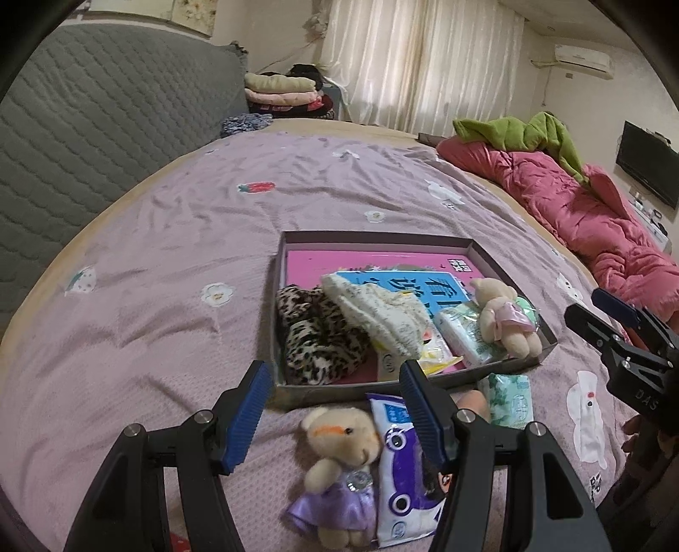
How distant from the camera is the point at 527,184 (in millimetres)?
691

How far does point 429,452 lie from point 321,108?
6.498 ft

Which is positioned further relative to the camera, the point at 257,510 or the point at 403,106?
the point at 403,106

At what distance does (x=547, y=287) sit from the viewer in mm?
341

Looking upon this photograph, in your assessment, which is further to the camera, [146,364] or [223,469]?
[146,364]

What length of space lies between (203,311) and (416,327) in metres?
0.203

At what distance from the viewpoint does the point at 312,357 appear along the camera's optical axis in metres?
0.186

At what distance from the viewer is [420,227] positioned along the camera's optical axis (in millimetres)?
426

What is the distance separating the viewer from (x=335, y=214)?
419 millimetres

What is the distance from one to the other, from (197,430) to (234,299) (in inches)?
8.38

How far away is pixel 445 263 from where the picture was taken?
362 millimetres

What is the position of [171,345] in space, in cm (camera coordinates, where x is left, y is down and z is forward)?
(16.0, 4.7, 21.4)

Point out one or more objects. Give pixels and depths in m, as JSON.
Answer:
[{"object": "purple-dressed teddy", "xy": [340, 471], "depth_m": 0.134}]

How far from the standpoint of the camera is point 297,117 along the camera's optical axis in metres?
1.425

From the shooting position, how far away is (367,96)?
6.692 feet

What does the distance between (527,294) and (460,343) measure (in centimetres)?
21.7

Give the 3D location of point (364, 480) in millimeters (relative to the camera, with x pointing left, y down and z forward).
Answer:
(-17, 113, 131)

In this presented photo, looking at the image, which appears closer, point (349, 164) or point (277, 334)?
point (277, 334)
